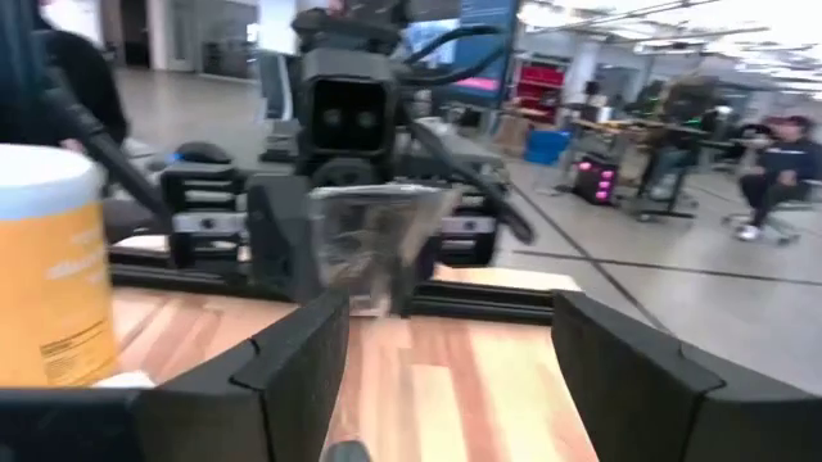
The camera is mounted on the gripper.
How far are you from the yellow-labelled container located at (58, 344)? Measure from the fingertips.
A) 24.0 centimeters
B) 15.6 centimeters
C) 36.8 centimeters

C

